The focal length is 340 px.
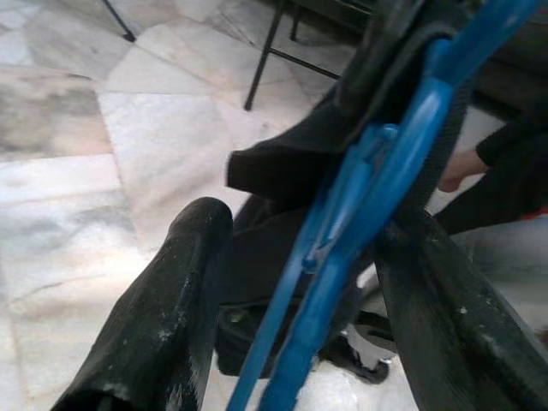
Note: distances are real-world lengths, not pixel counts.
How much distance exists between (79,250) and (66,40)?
2.253ft

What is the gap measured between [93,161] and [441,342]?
0.941 meters

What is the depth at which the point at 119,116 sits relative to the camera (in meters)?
0.930

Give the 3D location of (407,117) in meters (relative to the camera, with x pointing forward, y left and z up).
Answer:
(0.070, -0.027, 0.019)

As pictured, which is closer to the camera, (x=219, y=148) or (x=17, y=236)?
(x=17, y=236)

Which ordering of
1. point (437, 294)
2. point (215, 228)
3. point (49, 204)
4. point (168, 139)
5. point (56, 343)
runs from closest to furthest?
point (437, 294) < point (215, 228) < point (56, 343) < point (49, 204) < point (168, 139)

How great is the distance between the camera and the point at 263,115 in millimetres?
1033

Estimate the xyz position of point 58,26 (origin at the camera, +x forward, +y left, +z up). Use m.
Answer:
(1.039, 0.660, 0.568)

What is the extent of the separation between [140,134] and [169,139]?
0.244 feet

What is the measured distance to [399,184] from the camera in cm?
7.2

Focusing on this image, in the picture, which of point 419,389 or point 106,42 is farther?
point 106,42

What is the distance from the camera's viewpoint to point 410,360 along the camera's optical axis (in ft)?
0.244

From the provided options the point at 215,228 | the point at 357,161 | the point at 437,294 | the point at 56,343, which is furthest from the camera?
the point at 56,343

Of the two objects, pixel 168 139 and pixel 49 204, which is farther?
pixel 168 139

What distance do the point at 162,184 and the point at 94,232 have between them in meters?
0.191

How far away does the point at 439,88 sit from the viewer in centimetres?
6.8

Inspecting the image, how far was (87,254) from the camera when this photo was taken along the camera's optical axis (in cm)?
74.9

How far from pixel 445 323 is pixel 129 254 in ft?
2.598

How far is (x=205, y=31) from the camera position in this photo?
3.816 ft

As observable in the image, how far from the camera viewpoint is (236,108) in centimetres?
102.4

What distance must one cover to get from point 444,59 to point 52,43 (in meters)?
1.253

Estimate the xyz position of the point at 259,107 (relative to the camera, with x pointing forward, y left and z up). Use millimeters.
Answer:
(1046, 42, 315)

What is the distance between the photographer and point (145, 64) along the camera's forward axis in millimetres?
1034
